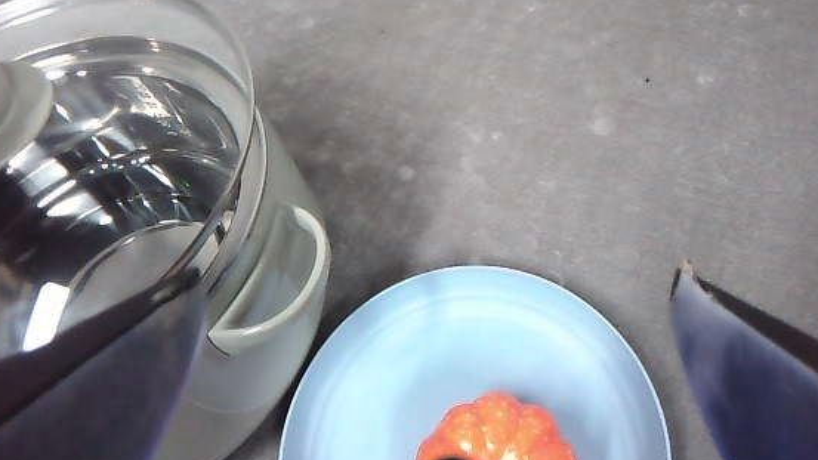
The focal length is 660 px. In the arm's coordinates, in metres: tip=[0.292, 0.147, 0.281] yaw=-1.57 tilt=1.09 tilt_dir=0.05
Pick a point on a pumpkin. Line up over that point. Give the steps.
Pumpkin: pixel (496, 440)
Where the gripper would land: below the image
Error right in the image ≈ 0.009 m
Error up in the image ≈ 0.036 m
Image right, in the arm's axes = (cos(yaw), sin(yaw)) = (cos(-1.57), sin(-1.57)) = (0.001, -1.000)
Image up, in the arm's axes = (-sin(yaw), cos(yaw)) = (1.000, 0.001)
Move = error right · image right + error up · image up = 0.009 · (0.001, -1.000) + 0.036 · (1.000, 0.001) = (0.036, -0.009) m
Goal = tip + move = (0.292, 0.147) + (0.036, -0.009) = (0.328, 0.138) m
Distance to move = √(0.036² + (-0.009)²) = 0.037 m
Lined up before moving (within 0.02 m)? 0.037 ≥ 0.02, so no
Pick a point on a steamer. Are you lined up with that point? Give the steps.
Steamer: pixel (258, 308)
Where the gripper would land: below the image
Error right in the image ≈ -0.098 m
Error up in the image ≈ 0.082 m
Image right, in the arm's axes = (cos(yaw), sin(yaw)) = (cos(-1.57), sin(-1.57)) = (0.001, -1.000)
Image up, in the arm's axes = (-sin(yaw), cos(yaw)) = (1.000, 0.001)
Move = error right · image right + error up · image up = -0.098 · (0.001, -1.000) + 0.082 · (1.000, 0.001) = (0.082, 0.098) m
Goal = tip + move = (0.292, 0.147) + (0.082, 0.098) = (0.374, 0.245) m
Distance to move = √(0.082² + 0.098²) = 0.128 m
Lined up (within 0.02 m)? 0.128 ≥ 0.02, so no
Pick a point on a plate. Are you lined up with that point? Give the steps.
Plate: pixel (401, 382)
Where the gripper would land: below the image
Error right in the image ≈ -0.044 m
Error up in the image ≈ 0.086 m
Image right, in the arm's axes = (cos(yaw), sin(yaw)) = (cos(-1.57), sin(-1.57)) = (0.001, -1.000)
Image up, in the arm's axes = (-sin(yaw), cos(yaw)) = (1.000, 0.001)
Move = error right · image right + error up · image up = -0.044 · (0.001, -1.000) + 0.086 · (1.000, 0.001) = (0.086, 0.044) m
Goal = tip + move = (0.292, 0.147) + (0.086, 0.044) = (0.378, 0.191) m
Distance to move = √(0.086² + 0.044²) = 0.097 m
Lined up (within 0.02 m)? 0.097 ≥ 0.02, so no
